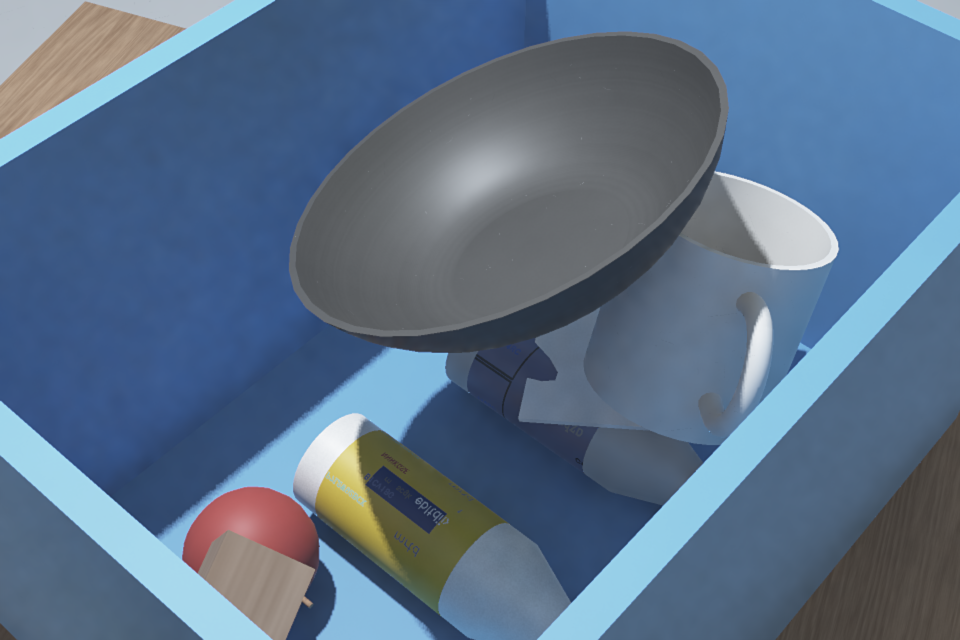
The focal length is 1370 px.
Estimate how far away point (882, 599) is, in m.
0.640
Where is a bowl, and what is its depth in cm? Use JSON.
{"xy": [514, 194], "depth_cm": 60.0}
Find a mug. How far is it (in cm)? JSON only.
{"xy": [709, 312], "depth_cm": 54.7}
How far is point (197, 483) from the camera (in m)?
0.678
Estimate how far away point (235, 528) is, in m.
0.589
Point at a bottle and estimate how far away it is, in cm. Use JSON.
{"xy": [428, 533], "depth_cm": 60.2}
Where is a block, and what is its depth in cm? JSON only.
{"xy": [257, 581], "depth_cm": 54.5}
